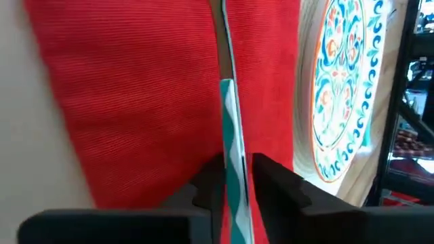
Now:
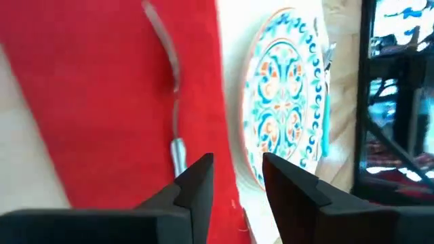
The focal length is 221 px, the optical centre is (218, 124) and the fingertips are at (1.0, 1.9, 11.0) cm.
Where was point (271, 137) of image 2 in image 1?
[326, 110]
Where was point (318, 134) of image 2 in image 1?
[367, 117]
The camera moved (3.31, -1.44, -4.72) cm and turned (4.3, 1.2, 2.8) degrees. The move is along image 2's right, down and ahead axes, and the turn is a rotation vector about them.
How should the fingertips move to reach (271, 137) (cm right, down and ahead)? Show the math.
Same point in image 1: (326, 110)
Lens distortion: small
Corrected for the turn = (326, 110) rotated by (-4.3, -1.2, -2.8) degrees = (320, 122)
Parallax in x = 320 - 271 = 49 px
Pixels from centre = 320 - 218 = 102 px
Depth = (focal length * move right - pixels from centre * move ahead) / parallax = (221 * 3.31 - 102 * (-4.72)) / 49 = (731.51 - (-481.44)) / 49 = 1212.95 / 49 = 24.8 cm
Right of the camera = (x - centre x) * depth / focal length = (271 - 218) * 24.8 / 221 = 5.9 cm
Down from the camera = (y - centre y) * depth / focal length = (137 - 124) * 24.8 / 221 = 1.5 cm
From the fingertips = (right, down, depth) - fingertips = (5.9, 1.5, 24.8) - (1.0, 1.9, 11.0) = (4.9, -0.4, 13.8) cm
Between the fingers? no
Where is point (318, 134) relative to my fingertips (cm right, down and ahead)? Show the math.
Same point in image 1: (367, 117)
Lens distortion: small
Corrected for the turn = (367, 117) rotated by (-4.3, -1.2, -2.8) degrees = (360, 127)
Parallax in x = 360 - 318 = 42 px
Pixels from centre = 360 - 218 = 142 px
Depth = (focal length * move right - pixels from centre * move ahead) / parallax = (221 * 3.31 - 142 * (-4.72)) / 42 = (731.51 - (-670.24)) / 42 = 1401.75 / 42 = 33.4 cm
Right of the camera = (x - centre x) * depth / focal length = (318 - 218) * 33.4 / 221 = 15.1 cm
Down from the camera = (y - centre y) * depth / focal length = (134 - 124) * 33.4 / 221 = 1.5 cm
From the fingertips = (right, down, depth) - fingertips = (15.1, 1.5, 33.4) - (1.0, 1.9, 11.0) = (14.1, -0.4, 22.4) cm
Between the fingers? no
